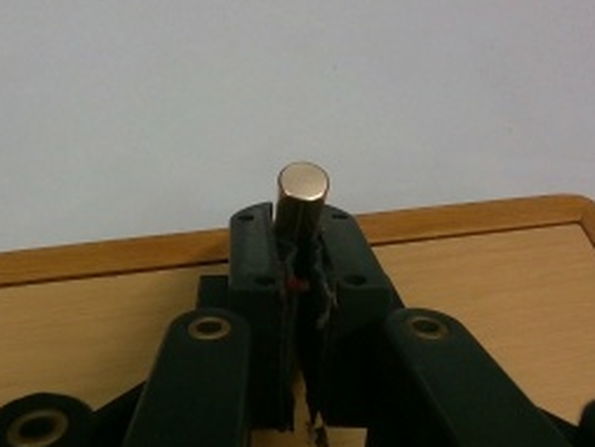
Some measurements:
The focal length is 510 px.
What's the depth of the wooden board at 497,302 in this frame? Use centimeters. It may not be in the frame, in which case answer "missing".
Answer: About 11.7 cm.
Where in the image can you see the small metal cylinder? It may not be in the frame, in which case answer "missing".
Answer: 302,196
